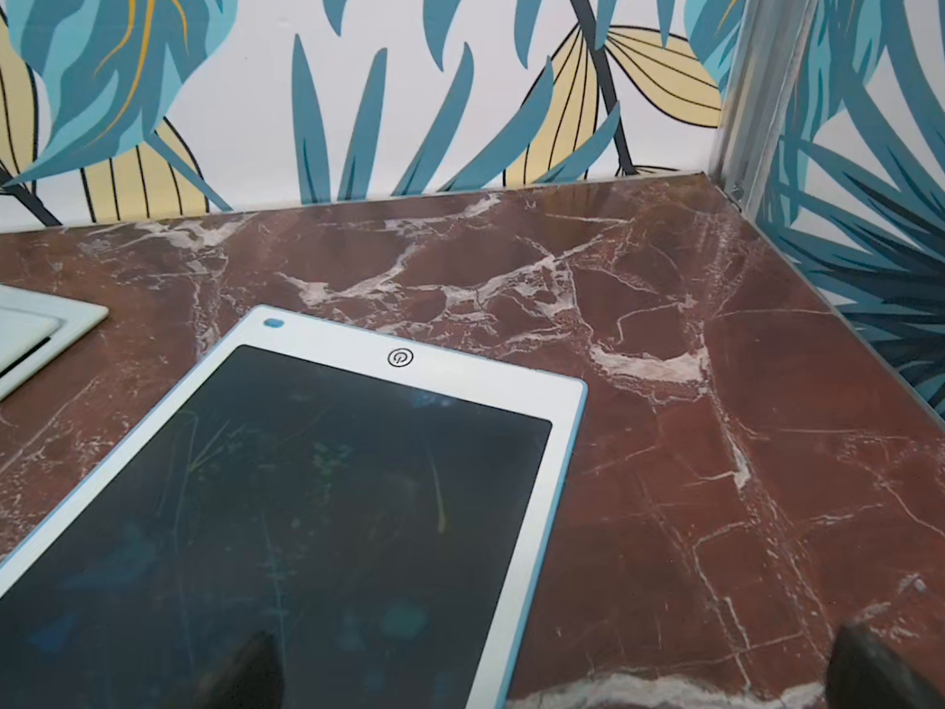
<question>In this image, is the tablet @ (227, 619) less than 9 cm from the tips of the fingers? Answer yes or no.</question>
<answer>No.</answer>
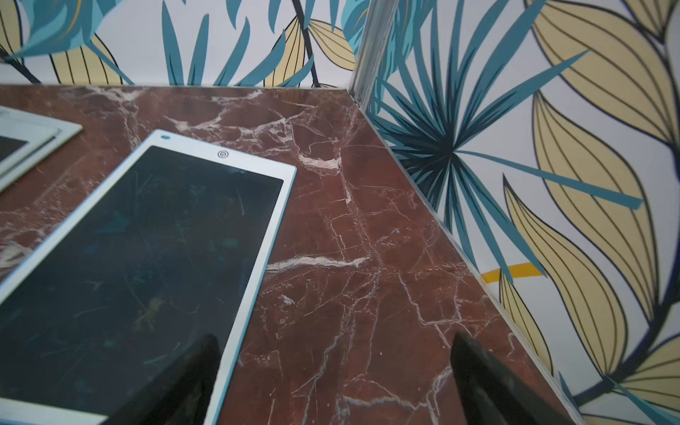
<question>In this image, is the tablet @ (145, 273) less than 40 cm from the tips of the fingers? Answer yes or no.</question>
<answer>Yes.</answer>
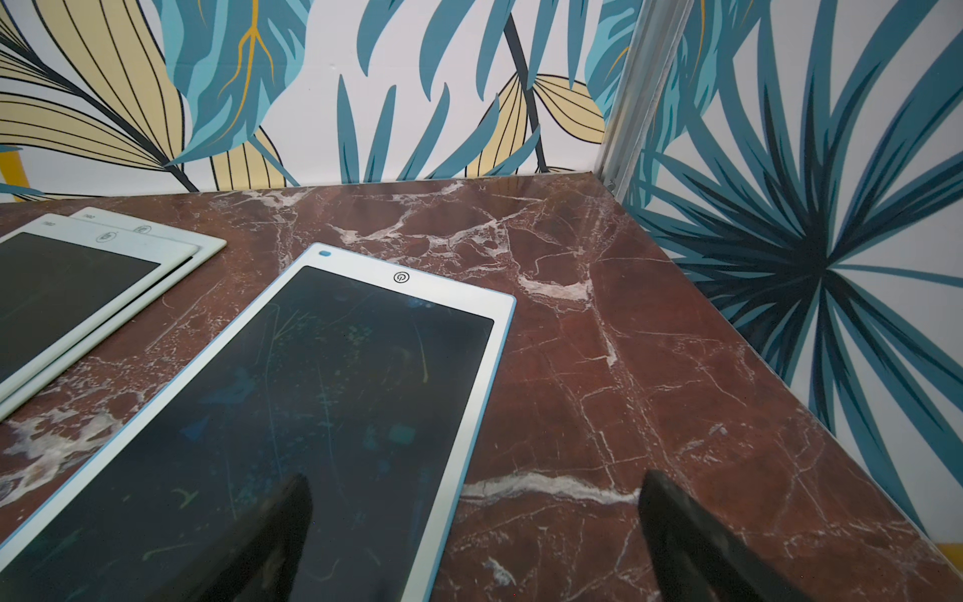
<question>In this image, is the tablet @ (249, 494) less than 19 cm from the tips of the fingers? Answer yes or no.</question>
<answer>Yes.</answer>
